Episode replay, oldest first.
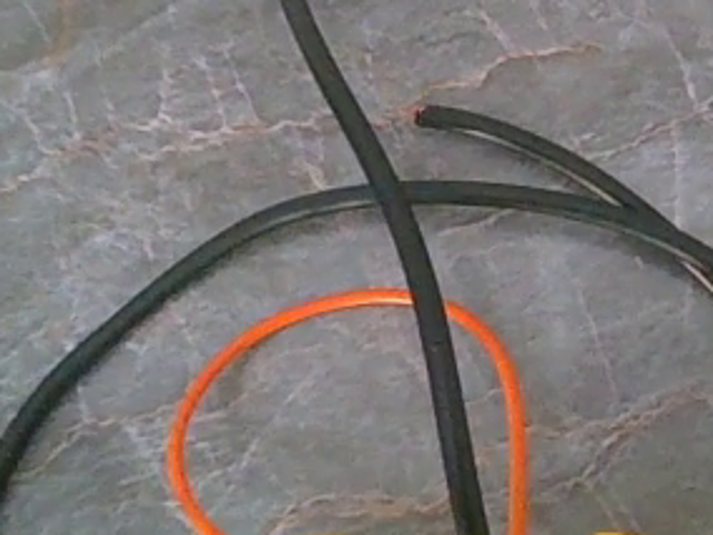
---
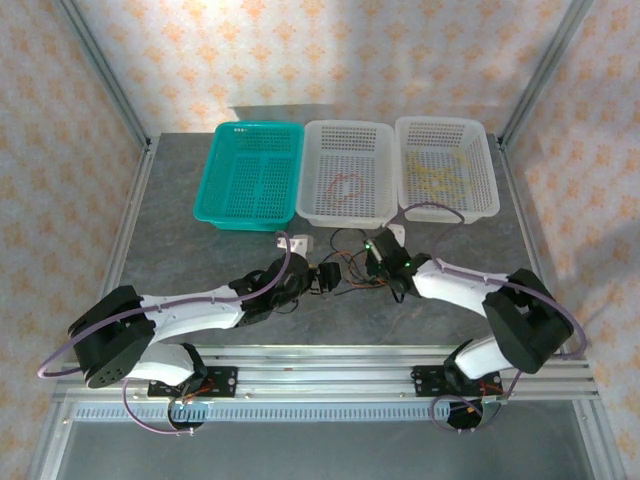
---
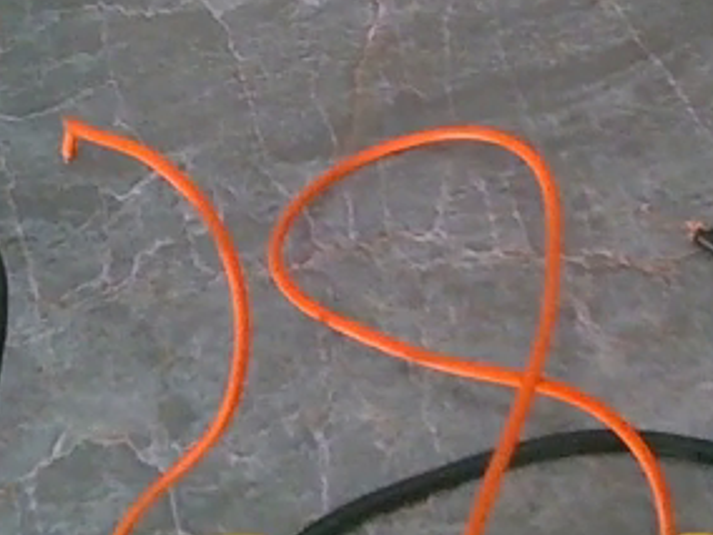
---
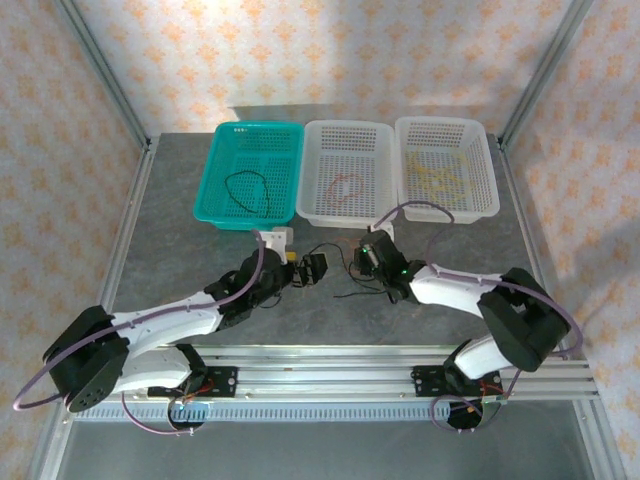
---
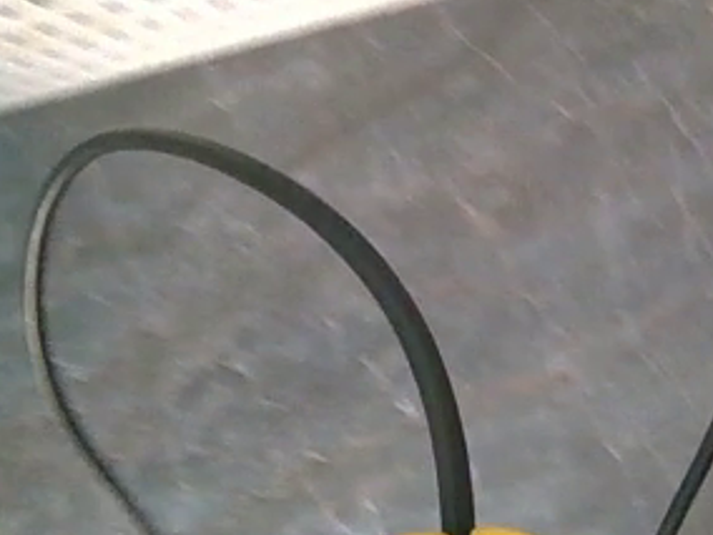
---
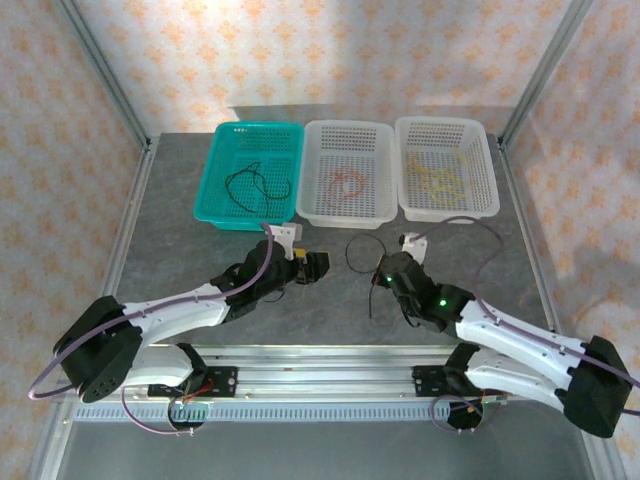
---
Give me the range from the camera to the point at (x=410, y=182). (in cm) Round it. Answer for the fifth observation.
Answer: about 25 cm
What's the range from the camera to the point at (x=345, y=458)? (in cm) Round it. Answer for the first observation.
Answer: about 14 cm
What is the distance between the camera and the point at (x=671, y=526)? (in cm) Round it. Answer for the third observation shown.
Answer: about 13 cm
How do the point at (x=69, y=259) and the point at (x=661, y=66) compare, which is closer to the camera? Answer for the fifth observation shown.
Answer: the point at (x=661, y=66)
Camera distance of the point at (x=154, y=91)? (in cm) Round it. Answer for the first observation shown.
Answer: about 15 cm
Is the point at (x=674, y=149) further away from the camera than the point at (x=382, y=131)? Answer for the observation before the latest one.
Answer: no
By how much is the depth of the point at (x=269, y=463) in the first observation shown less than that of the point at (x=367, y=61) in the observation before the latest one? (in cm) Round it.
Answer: 13 cm
